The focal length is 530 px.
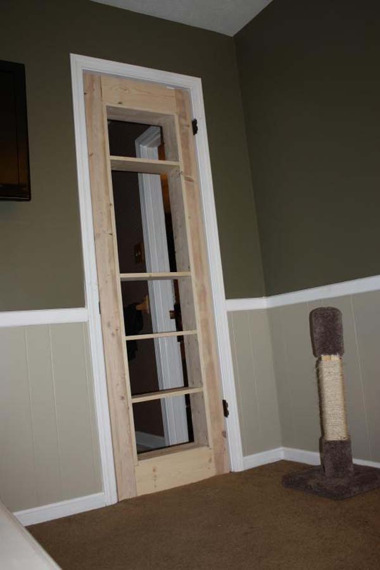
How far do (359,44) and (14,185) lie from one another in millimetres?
1726

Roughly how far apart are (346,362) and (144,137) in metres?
1.97

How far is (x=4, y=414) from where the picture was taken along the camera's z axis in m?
2.29

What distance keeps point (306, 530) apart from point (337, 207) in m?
1.51

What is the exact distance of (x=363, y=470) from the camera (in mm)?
2424

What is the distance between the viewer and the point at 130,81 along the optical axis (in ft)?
9.51

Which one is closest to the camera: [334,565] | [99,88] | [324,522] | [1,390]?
[334,565]

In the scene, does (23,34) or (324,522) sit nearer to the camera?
(324,522)

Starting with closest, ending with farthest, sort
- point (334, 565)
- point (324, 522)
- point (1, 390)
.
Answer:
1. point (334, 565)
2. point (324, 522)
3. point (1, 390)

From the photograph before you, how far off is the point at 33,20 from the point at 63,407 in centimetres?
192

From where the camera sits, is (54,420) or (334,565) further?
(54,420)

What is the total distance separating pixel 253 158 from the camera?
3.20 meters

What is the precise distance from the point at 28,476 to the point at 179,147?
188 centimetres

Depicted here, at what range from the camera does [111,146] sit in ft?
13.1

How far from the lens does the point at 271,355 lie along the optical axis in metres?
3.07

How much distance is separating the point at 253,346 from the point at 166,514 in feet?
3.61

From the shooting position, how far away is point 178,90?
3.06 m

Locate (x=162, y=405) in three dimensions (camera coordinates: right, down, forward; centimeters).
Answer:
(-18, 77, 336)

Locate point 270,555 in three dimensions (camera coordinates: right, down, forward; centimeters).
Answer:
(27, 89, 173)

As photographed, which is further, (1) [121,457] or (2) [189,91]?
(2) [189,91]

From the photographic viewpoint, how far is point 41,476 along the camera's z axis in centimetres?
234

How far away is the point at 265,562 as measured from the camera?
1.68 metres

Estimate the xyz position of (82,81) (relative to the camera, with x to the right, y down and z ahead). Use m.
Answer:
(-0.56, -1.06, 2.74)
